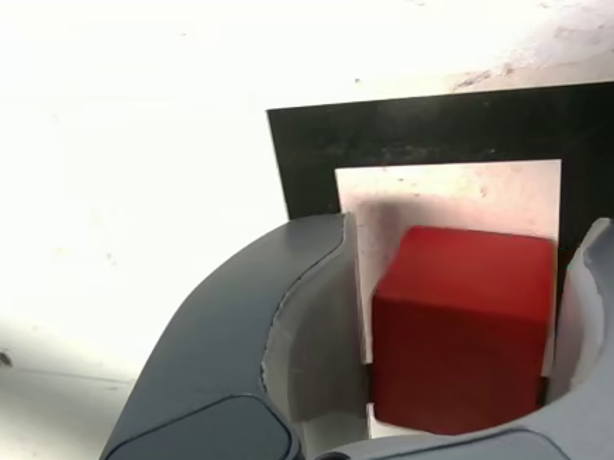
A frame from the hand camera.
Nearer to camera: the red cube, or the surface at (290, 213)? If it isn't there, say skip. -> The red cube is closer to the camera.
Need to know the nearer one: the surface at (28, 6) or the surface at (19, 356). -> The surface at (28, 6) is closer to the camera.
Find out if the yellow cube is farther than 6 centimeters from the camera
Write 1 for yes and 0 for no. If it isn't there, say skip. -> skip
